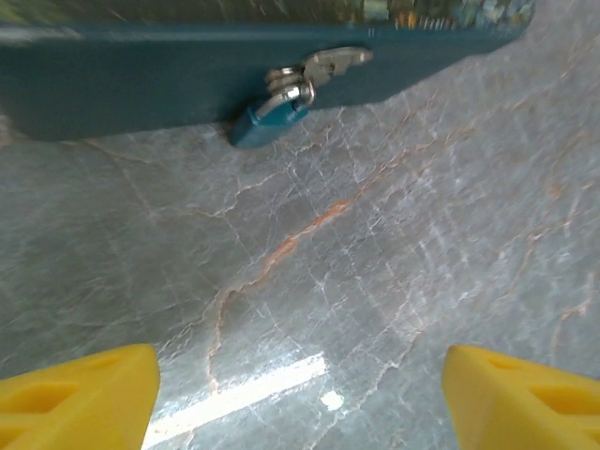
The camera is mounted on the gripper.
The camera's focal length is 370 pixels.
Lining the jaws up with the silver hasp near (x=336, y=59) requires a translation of 0.4 in right and 2.7 in up.
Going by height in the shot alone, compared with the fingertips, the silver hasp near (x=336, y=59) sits higher.
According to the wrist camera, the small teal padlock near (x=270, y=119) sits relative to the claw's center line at 1.9 in up.
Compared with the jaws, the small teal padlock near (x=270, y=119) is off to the left.
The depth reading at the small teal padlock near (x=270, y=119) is 5.2 in.
